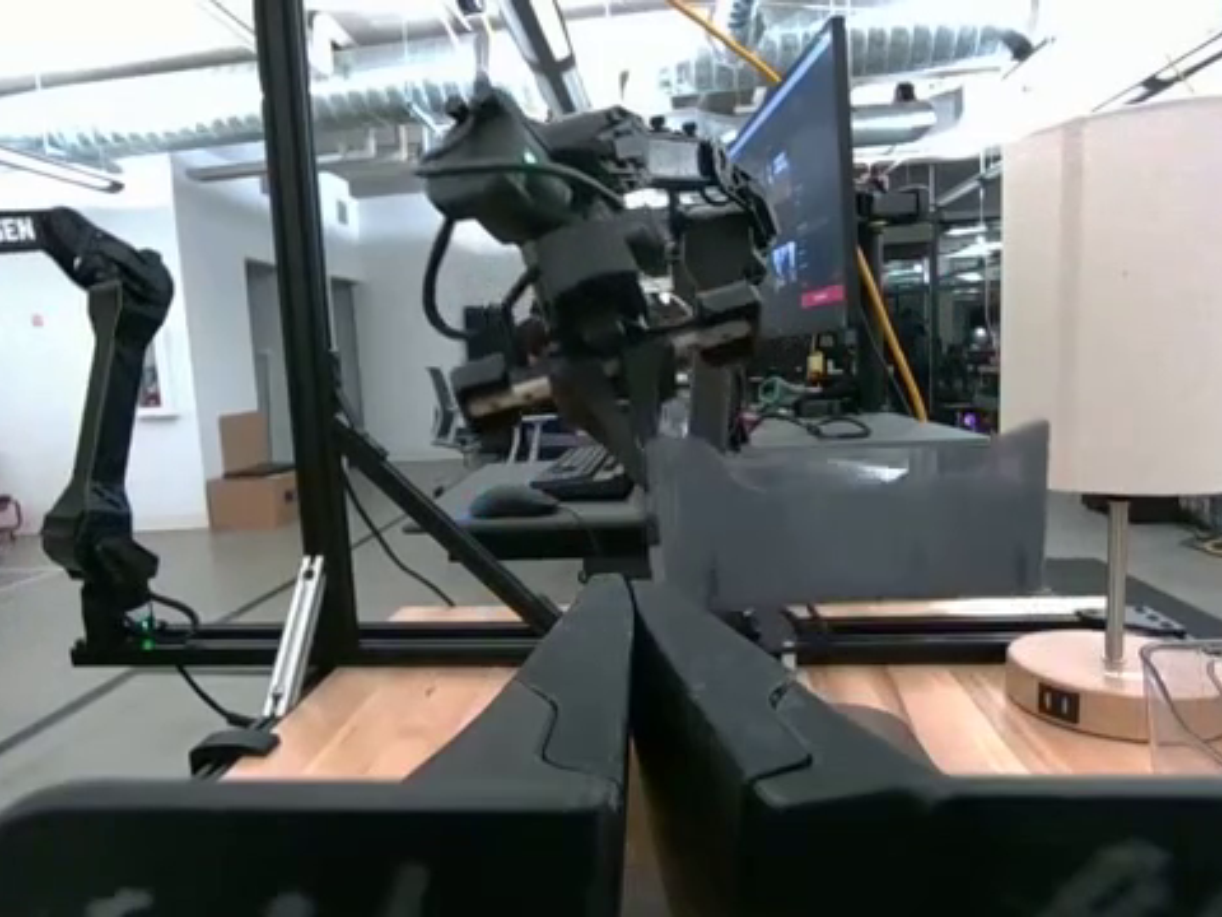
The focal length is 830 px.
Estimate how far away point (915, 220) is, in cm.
134.7
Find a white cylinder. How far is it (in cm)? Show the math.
Location: (1141, 187)
Opposite edges: (1136, 493), (1143, 106)
Apparent span = sqrt((1143 - 1136)^2 + (493 - 106)^2) = 387 px
True span ≈ 23.8 cm
Distance from the camera = focal length * true span / apparent span = 830 * 23.8 / 387 = 51.0 cm
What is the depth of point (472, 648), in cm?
77.6
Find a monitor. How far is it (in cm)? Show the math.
Location: (793, 149)
Opposite edges: (788, 74), (801, 331)
Apparent span = sqrt((801 - 788)^2 + (331 - 74)^2) = 257 px
True span ≈ 35.7 cm
Distance from the camera = focal length * true span / apparent span = 830 * 35.7 / 257 = 115.3 cm
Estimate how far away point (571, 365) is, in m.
0.46
